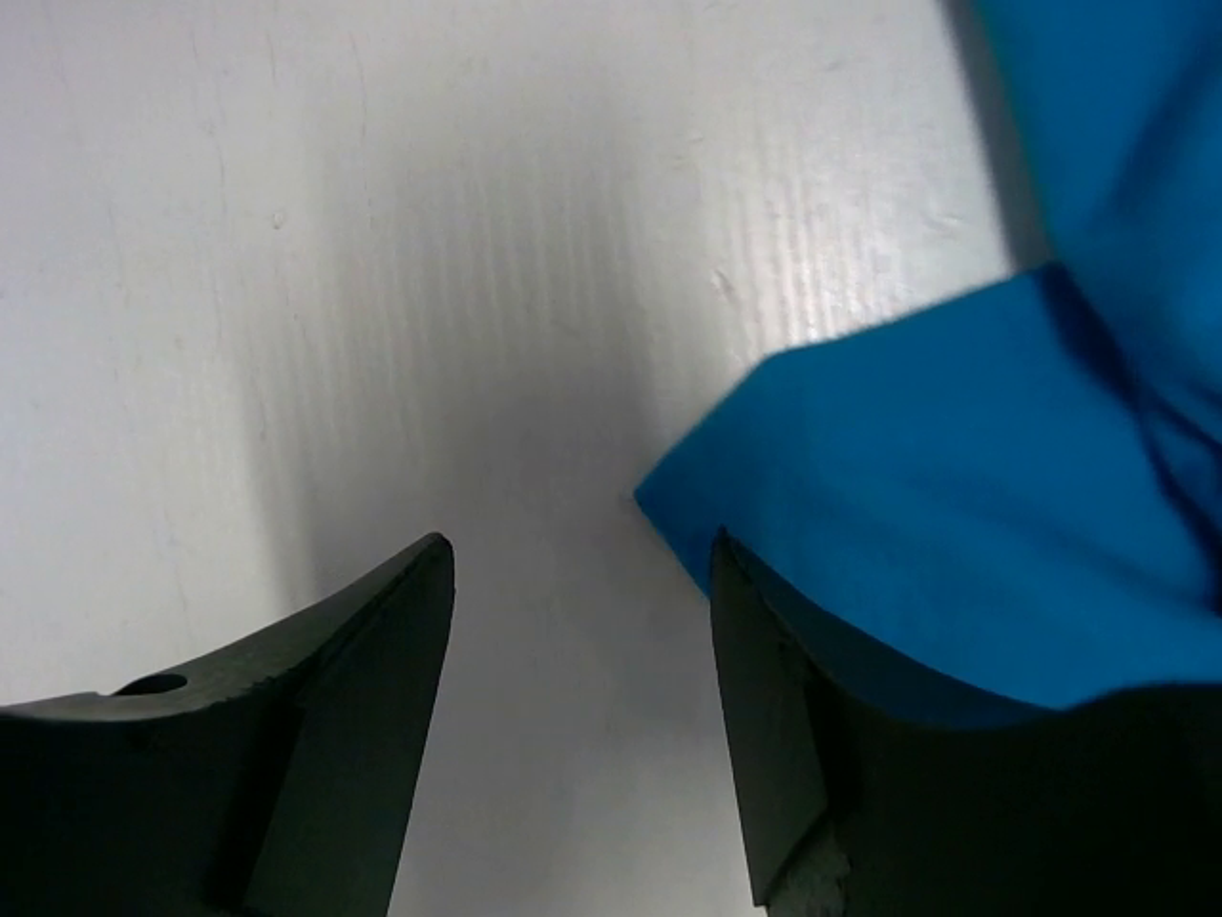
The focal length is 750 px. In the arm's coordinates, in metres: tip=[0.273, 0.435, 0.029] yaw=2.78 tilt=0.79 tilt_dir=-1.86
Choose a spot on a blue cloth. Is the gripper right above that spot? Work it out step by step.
Blue cloth: pixel (982, 476)
Going straight down, the gripper lands at: (587, 540)
Offset right in the picture ≈ 0.079 m
Offset up in the picture ≈ 0.016 m
Picture right, in the arm's axes = (cos(yaw), sin(yaw)) = (cos(2.78), sin(2.78)) = (-0.935, 0.354)
Picture up, in the arm's axes = (-sin(yaw), cos(yaw)) = (-0.354, -0.935)
Move = offset right · picture right + offset up · picture up = 0.079 · (-0.935, 0.354) + 0.016 · (-0.354, -0.935) = (-0.080, 0.013) m
Target = tip + move = (0.273, 0.435) + (-0.080, 0.013) = (0.193, 0.448) m
Distance to move = √((-0.080)² + 0.013²) = 0.081 m
Lined up (within 0.02 m)? 0.081 ≥ 0.02, so no
